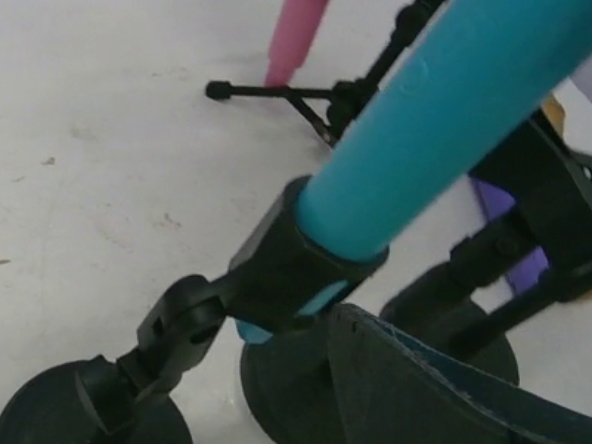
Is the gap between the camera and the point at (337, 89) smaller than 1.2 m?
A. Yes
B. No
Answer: A. Yes
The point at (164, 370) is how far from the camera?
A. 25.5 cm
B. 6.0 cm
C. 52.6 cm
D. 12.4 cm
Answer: A. 25.5 cm
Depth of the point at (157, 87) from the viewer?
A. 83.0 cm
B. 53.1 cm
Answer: B. 53.1 cm
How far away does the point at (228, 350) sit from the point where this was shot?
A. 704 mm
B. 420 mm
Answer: B. 420 mm
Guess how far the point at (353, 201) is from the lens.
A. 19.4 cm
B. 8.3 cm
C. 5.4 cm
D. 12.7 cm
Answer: A. 19.4 cm
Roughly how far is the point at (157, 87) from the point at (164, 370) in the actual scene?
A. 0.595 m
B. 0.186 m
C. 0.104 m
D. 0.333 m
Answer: D. 0.333 m
